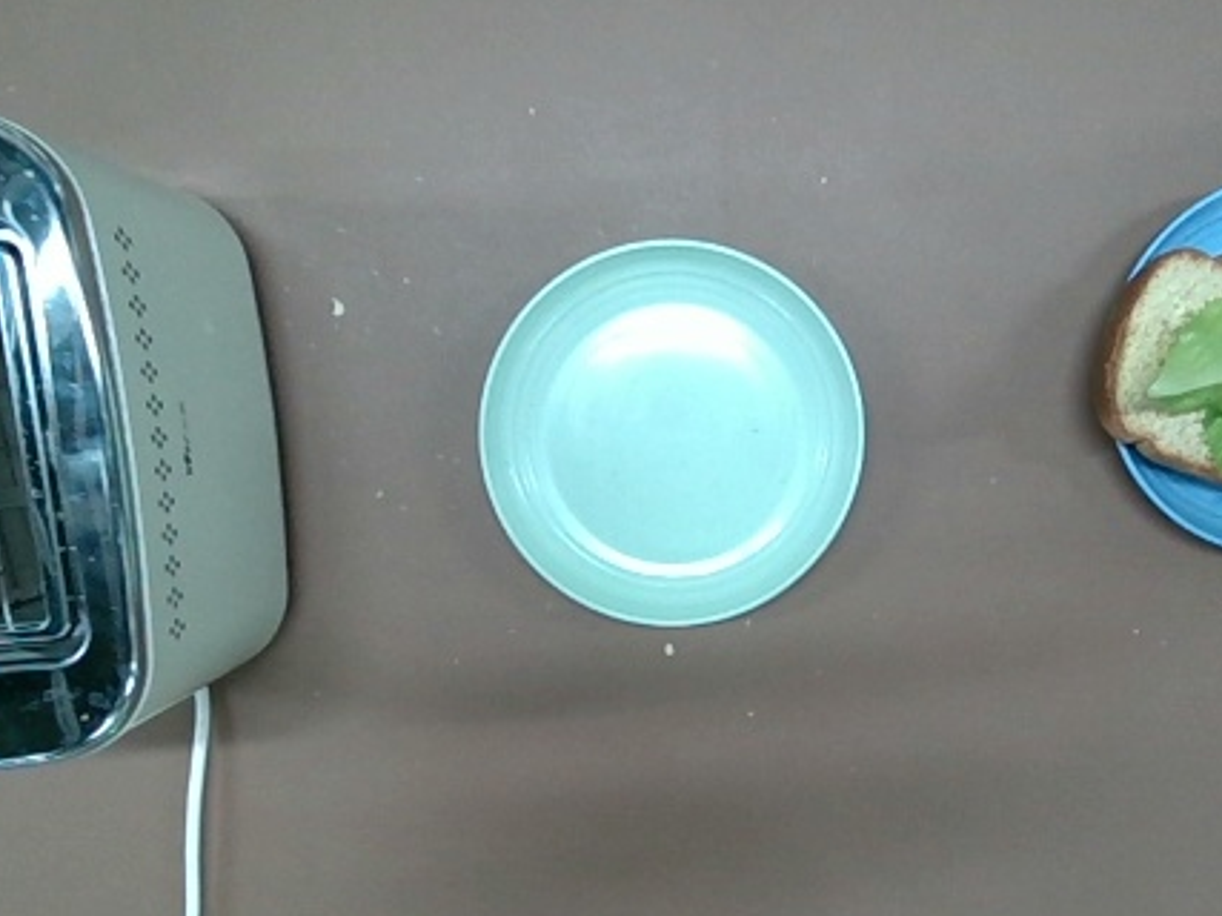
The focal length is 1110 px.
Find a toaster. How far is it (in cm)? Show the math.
Position in the image: (55, 307)
Edge pixels: (30, 133), (30, 762)
Apparent span = 762 - 133 = 629 px
Actual span ≈ 23.8 cm
Distance from the camera = focal length · actual span / apparent span = 1110 · 23.8 / 629 = 42.0 cm
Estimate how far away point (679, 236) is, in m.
0.579
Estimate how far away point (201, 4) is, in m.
0.559
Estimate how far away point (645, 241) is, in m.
0.579
